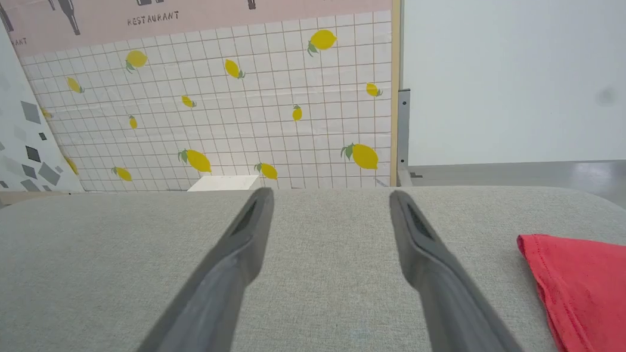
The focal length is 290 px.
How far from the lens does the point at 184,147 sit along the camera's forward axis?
1.05 m

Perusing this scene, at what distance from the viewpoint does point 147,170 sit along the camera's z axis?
113.4cm

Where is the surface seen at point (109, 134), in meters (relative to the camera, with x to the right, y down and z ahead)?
(-0.742, -0.152, 1.082)

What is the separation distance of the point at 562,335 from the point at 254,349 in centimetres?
23.5

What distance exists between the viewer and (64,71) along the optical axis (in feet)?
3.25

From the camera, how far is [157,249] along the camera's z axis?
1.194 feet

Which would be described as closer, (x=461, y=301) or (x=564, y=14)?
(x=461, y=301)

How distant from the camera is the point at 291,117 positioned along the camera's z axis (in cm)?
92.8

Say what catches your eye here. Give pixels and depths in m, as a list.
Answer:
- garment (619, 297): 0.222 m

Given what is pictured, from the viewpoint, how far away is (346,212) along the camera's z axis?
15.75 inches

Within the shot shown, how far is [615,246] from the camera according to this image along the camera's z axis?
0.882 feet

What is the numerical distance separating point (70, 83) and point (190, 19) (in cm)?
52.7

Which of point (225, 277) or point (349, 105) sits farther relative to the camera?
point (349, 105)

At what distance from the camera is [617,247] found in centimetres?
26.7

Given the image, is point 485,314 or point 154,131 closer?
point 485,314

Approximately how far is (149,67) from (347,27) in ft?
2.06

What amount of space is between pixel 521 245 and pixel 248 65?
81.8 centimetres

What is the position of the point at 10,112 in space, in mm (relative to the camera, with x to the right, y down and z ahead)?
(-1162, -244, 1109)
